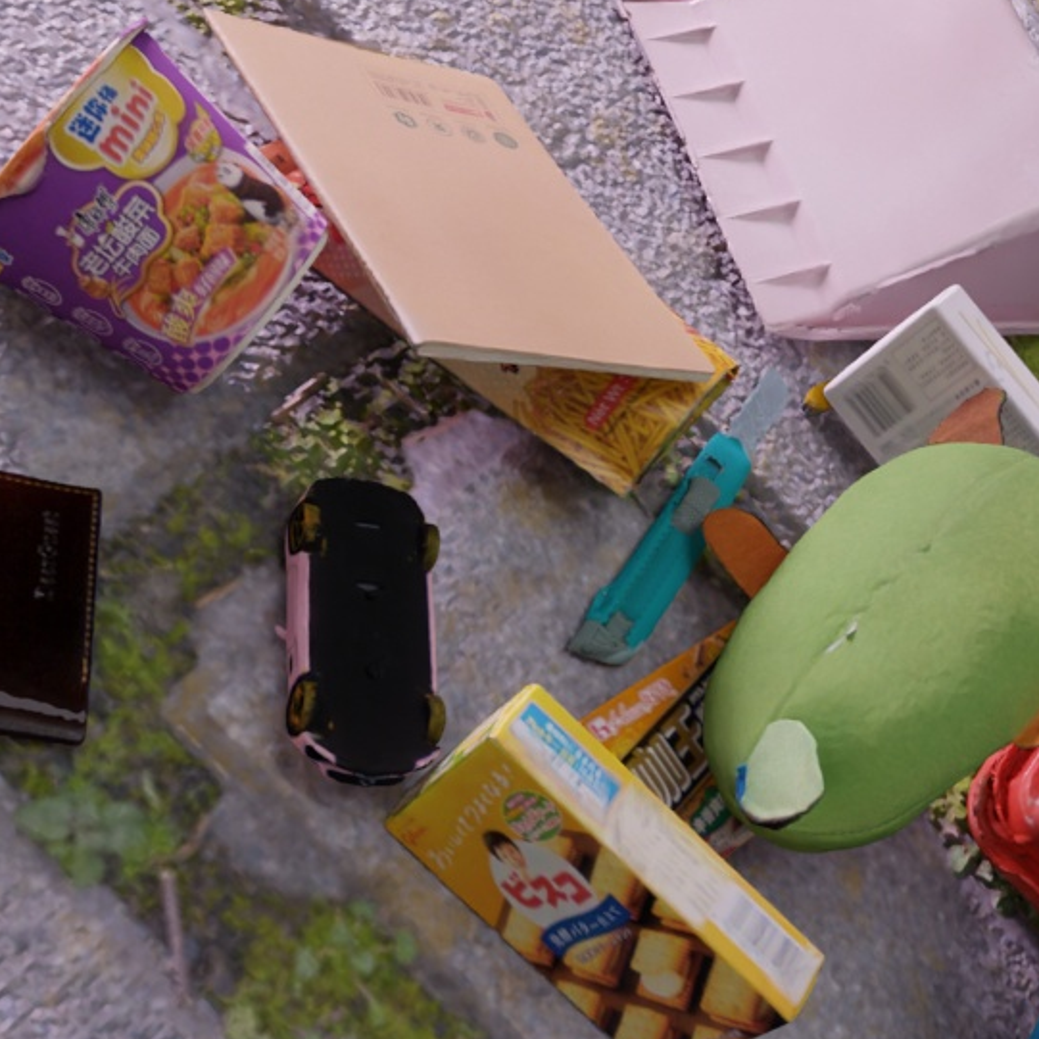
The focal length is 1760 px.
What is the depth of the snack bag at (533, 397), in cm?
74.6
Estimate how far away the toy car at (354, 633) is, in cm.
63.4
